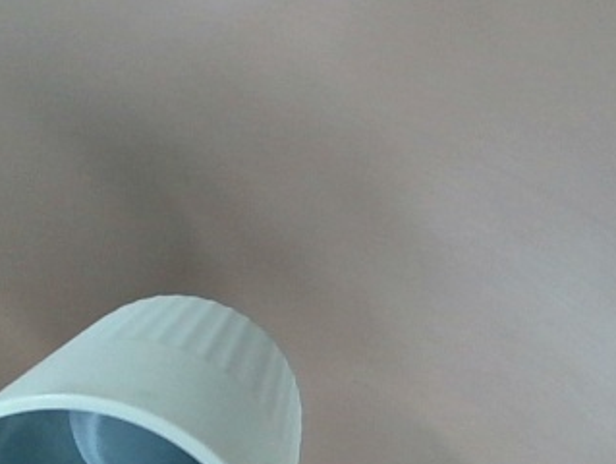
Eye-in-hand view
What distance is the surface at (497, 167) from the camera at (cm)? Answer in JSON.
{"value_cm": 33.1}
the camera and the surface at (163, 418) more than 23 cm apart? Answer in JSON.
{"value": false}
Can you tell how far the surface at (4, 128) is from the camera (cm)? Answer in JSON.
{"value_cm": 36.1}
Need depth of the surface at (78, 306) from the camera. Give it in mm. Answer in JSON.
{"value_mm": 360}
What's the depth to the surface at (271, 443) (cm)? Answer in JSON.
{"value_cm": 17.2}
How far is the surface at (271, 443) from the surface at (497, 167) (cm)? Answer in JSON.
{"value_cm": 19.9}
